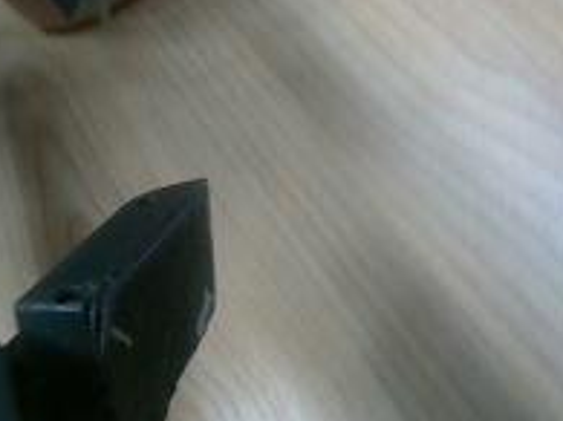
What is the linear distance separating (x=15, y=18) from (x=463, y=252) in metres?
0.219

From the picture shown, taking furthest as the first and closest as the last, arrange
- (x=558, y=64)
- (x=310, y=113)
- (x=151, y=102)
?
(x=151, y=102) > (x=310, y=113) > (x=558, y=64)

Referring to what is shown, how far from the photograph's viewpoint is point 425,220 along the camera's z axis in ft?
0.528

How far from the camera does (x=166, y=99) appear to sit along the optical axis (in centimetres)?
22.1

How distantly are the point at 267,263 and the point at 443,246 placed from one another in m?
0.048

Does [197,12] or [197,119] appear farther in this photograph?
[197,12]

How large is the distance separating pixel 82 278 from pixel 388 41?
151mm

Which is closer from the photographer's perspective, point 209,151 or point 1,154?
point 209,151

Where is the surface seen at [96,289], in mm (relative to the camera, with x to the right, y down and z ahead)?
(-19, 8, 69)

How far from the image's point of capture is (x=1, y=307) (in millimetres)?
200

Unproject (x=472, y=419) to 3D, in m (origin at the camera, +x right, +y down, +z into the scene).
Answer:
(0.041, 0.046, 0.133)

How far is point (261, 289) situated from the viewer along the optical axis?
16.9 centimetres

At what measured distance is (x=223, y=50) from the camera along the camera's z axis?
0.733 ft

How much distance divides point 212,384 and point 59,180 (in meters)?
0.096

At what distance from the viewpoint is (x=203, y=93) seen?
0.709ft

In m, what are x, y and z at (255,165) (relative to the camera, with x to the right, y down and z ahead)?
(-0.007, -0.014, 0.192)

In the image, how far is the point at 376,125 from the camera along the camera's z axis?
18.2cm

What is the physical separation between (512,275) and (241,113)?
102 mm

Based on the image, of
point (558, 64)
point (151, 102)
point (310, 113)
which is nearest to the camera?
point (558, 64)

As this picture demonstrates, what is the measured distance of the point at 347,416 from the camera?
14.4cm

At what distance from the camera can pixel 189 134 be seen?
208mm

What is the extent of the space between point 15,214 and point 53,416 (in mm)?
161

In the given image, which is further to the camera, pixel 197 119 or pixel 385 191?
pixel 197 119
